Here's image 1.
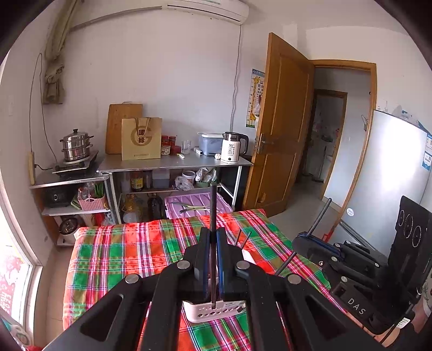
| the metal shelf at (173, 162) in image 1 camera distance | 1192 mm. |
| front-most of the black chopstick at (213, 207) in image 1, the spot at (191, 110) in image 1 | The black chopstick at (213, 207) in image 1. |
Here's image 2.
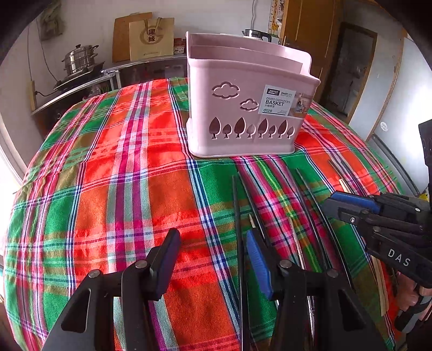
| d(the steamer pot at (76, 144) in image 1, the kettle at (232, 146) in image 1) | 1201 mm. |
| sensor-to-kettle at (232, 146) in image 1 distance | 1238 mm. |
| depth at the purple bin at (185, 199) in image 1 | 1483 mm. |
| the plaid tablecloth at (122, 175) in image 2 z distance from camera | 158 mm. |
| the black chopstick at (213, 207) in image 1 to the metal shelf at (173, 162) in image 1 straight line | 1126 mm. |
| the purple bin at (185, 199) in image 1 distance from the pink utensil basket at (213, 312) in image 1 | 1235 mm. |
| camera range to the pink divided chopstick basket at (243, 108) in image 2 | 152 mm. |
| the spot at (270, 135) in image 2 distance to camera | 188 mm. |
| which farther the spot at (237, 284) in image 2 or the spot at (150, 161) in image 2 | The spot at (150, 161) in image 2. |
